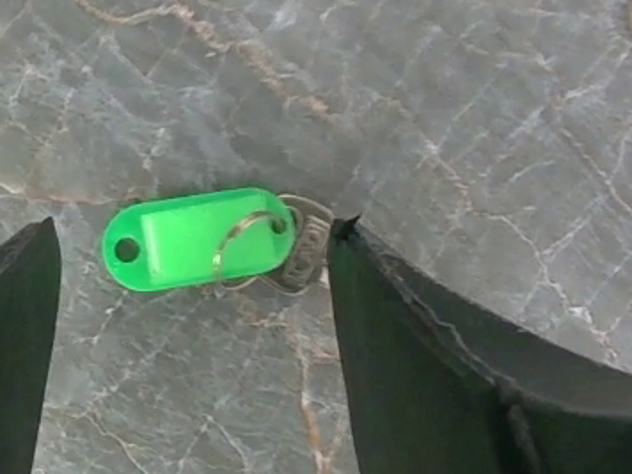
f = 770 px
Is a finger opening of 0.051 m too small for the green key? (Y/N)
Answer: N
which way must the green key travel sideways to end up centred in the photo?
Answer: right
